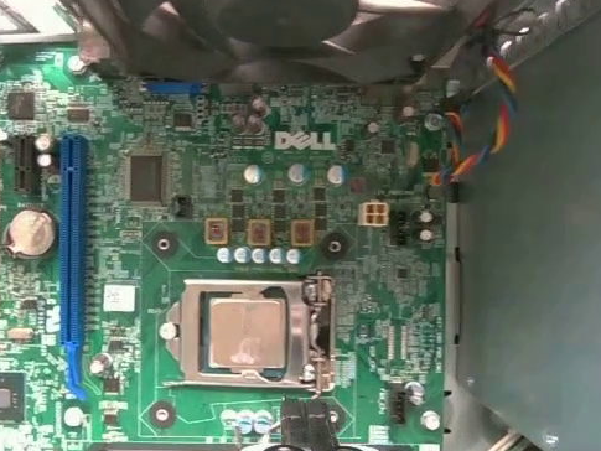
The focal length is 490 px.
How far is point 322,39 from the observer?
0.131 m

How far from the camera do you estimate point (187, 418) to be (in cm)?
21.3

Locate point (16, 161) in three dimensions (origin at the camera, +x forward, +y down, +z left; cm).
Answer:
(19.9, -2.7, 12.0)

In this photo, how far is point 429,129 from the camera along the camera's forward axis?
0.221 meters

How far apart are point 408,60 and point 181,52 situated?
70mm

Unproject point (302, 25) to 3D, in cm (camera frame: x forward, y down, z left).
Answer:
(12.3, -5.0, -0.1)

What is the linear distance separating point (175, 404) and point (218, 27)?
0.530 ft

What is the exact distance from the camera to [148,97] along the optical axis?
0.212 meters

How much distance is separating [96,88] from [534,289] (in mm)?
192

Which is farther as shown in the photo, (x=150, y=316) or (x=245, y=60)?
(x=150, y=316)

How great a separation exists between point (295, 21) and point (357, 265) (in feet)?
0.399

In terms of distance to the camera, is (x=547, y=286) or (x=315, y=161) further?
(x=315, y=161)

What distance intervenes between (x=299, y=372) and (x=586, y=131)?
13.9 centimetres

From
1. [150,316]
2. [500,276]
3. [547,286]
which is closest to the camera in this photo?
[547,286]

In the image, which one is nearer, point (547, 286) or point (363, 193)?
point (547, 286)

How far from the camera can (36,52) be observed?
0.209 metres

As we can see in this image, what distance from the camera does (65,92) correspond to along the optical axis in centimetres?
21.0

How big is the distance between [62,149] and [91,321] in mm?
76

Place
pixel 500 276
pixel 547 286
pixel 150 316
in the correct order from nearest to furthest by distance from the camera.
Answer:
pixel 547 286 → pixel 500 276 → pixel 150 316

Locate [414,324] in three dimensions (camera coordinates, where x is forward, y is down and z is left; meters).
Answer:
(0.220, 0.044, -0.050)

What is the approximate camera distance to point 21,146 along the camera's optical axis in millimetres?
199

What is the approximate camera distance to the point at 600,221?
133 mm

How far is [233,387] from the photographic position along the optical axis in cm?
21.4
